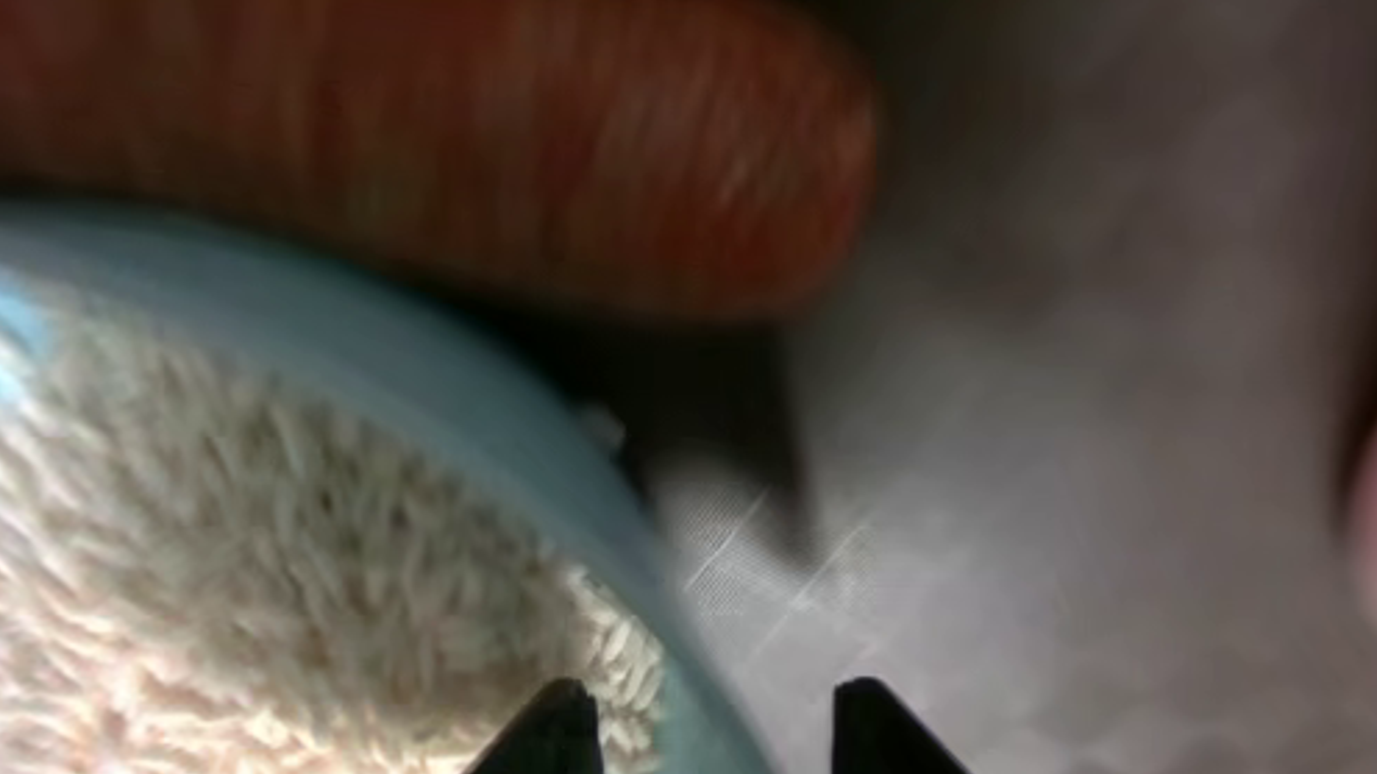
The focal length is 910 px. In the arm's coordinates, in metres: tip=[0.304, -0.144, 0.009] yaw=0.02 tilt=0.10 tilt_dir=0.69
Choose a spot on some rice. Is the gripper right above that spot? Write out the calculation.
Rice: at (212, 625)
Where the gripper would land: (693, 700)
Error right in the picture ~ -0.051 m
Error up in the picture ~ 0.011 m
Picture right, in the arm's axes = (cos(yaw), sin(yaw)) = (cos(0.02), sin(0.02)) = (1.000, 0.020)
Picture up, in the arm's axes = (-sin(yaw), cos(yaw)) = (-0.020, 1.000)
Move = error right * picture right + error up * picture up = -0.051 * (1.000, 0.020) + 0.011 * (-0.020, 1.000) = (-0.051, 0.010) m
New position = tip + move = (0.304, -0.144) + (-0.051, 0.010) = (0.253, -0.134) m
Distance to move = sqrt((-0.051)**2 + 0.010**2) = 0.052 m
Lined up (within 0.02 m)? 0.052 >= 0.02, so no
